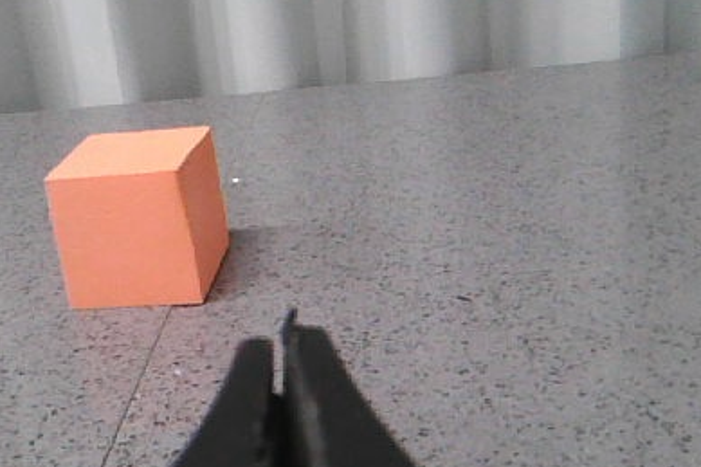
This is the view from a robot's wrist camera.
> How much farther forward along the approach axis is the orange cube than the fingertips? (in m) Leave out the unit.
0.243
> Should the TCP slide left or right to align with the orange cube?
left
